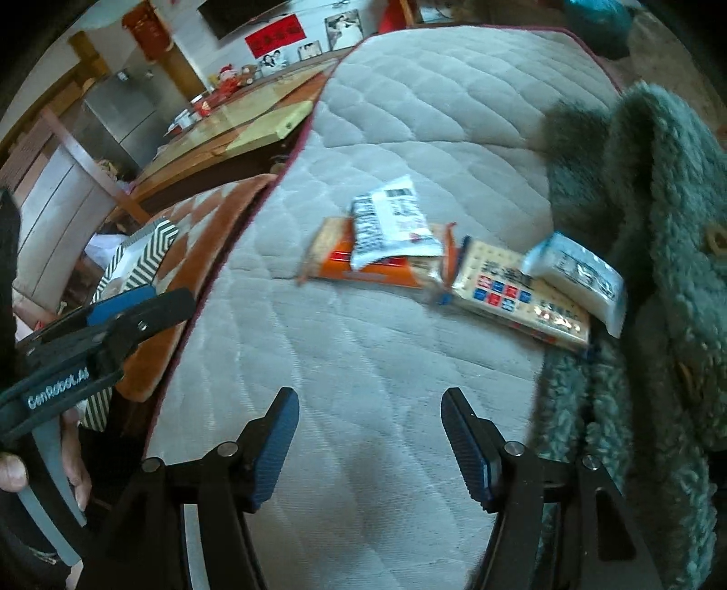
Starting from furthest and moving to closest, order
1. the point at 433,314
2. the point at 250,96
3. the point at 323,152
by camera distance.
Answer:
the point at 250,96
the point at 323,152
the point at 433,314

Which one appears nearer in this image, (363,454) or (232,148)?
(363,454)

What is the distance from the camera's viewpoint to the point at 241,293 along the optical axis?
0.27 m

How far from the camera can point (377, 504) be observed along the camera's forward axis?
0.16 meters

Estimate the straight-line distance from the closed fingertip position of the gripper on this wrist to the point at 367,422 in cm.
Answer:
6.1

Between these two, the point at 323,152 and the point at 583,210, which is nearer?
the point at 583,210

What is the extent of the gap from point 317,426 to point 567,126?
0.40 meters

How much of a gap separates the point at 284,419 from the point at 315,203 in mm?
266

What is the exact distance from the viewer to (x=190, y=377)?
0.820ft

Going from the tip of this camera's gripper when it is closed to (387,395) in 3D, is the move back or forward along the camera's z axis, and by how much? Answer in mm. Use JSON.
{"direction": "forward", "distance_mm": 57}

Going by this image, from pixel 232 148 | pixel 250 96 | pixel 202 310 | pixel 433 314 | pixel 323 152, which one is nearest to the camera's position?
pixel 433 314

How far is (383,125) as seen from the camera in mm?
324

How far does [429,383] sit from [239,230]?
0.988ft

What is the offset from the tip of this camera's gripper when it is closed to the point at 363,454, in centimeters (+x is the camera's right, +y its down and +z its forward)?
(-0.2, 5.2, 4.4)

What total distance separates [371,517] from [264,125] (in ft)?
2.27

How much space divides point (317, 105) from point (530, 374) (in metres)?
0.49

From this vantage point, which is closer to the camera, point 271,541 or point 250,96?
point 271,541

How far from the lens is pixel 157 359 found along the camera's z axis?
25.3 cm

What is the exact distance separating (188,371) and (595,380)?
0.36 m

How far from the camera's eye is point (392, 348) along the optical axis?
0.652 feet

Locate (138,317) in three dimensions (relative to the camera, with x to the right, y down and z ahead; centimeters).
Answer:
(-10.8, -0.2, 10.1)

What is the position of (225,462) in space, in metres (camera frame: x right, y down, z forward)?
(-0.041, 0.041, 0.067)

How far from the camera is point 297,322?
22.8 cm

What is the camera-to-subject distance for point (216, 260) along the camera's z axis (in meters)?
0.30

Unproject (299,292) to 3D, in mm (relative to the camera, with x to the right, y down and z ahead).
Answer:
(-58, -26, 242)

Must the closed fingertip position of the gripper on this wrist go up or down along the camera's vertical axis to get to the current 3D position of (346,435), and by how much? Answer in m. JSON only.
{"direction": "down", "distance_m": 0.041}

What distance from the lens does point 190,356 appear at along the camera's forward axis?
265 millimetres
